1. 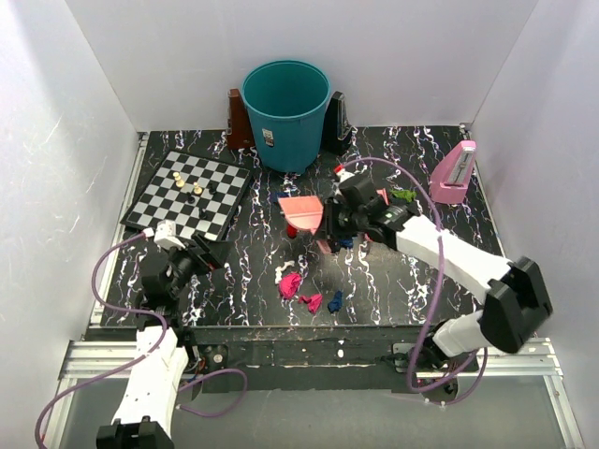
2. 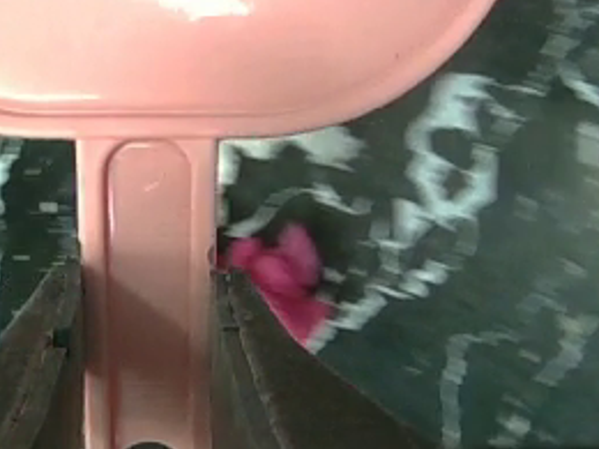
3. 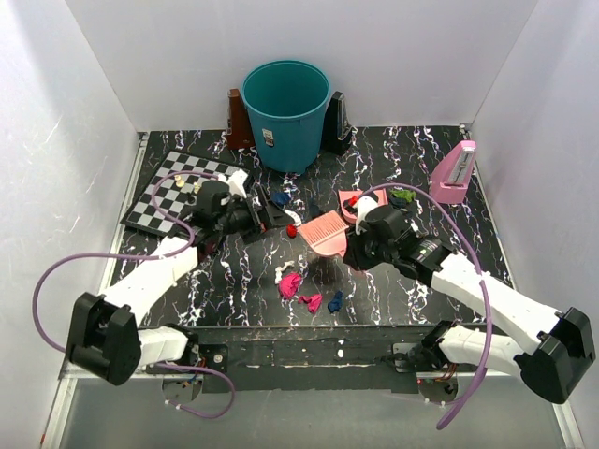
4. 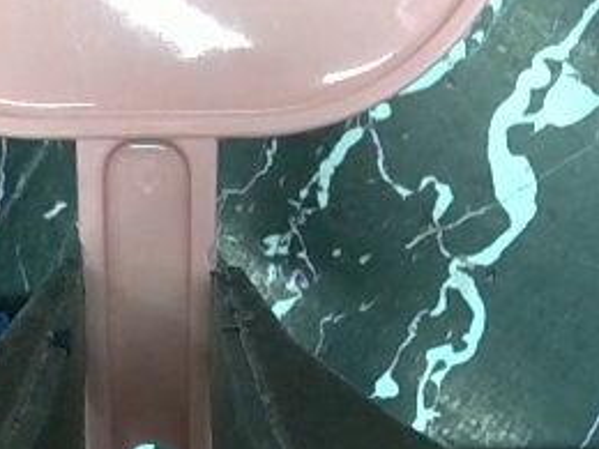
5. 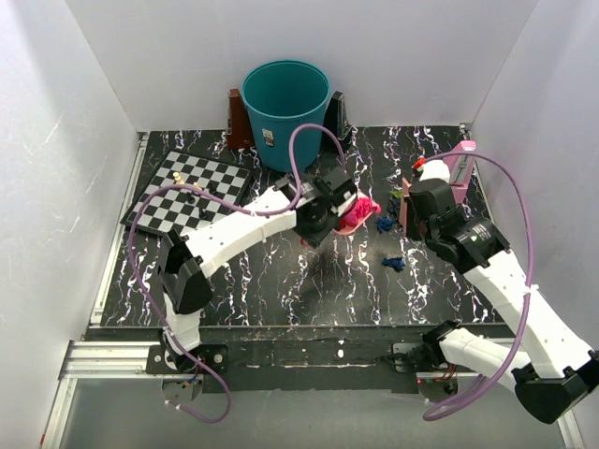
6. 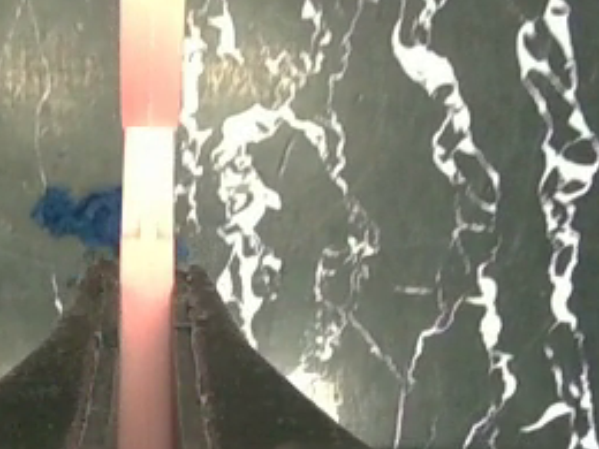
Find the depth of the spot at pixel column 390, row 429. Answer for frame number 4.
3.4 inches
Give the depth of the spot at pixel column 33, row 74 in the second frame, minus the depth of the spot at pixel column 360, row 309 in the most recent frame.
-10.0 inches
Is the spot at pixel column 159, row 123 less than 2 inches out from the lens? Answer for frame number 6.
No
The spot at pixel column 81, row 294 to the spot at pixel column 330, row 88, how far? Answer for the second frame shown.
2.0 inches
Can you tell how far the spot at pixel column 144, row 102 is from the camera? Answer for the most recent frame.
5.4 inches
